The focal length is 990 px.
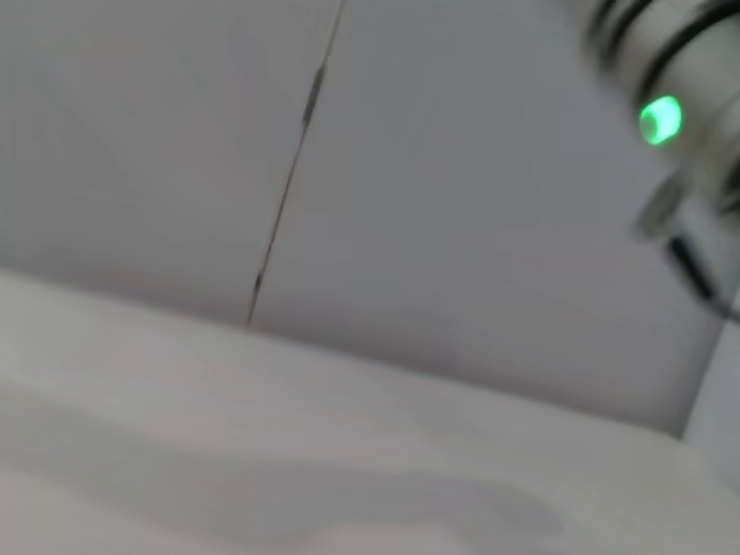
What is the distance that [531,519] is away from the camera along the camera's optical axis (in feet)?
1.902

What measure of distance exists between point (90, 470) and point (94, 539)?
0.194ft

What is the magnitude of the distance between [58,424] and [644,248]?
0.467 m

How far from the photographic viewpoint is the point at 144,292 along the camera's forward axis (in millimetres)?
738

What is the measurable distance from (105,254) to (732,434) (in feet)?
1.592

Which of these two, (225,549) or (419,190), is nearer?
(225,549)

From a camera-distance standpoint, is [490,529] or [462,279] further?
[462,279]

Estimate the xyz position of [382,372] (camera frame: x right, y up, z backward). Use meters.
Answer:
(0.009, -0.071, -0.741)

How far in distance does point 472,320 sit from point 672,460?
0.180 m

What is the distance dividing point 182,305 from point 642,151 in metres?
0.367

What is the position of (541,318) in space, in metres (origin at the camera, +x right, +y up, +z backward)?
(0.135, -0.032, -0.783)

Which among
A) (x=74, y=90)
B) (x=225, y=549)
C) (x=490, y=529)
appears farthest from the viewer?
(x=74, y=90)

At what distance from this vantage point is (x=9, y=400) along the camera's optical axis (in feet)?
1.734

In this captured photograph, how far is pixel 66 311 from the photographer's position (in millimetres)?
670

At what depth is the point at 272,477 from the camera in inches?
21.22

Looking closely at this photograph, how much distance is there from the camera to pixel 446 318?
77.2 centimetres

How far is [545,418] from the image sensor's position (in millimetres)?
754

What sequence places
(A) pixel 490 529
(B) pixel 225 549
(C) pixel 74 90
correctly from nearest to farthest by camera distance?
(B) pixel 225 549
(A) pixel 490 529
(C) pixel 74 90

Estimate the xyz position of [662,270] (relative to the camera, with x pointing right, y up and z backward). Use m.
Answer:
(0.230, 0.005, -0.786)

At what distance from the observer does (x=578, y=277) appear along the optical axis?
0.778 m

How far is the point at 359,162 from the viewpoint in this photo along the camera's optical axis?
28.59 inches

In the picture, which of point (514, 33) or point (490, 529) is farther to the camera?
point (514, 33)

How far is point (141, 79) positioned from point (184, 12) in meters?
0.056
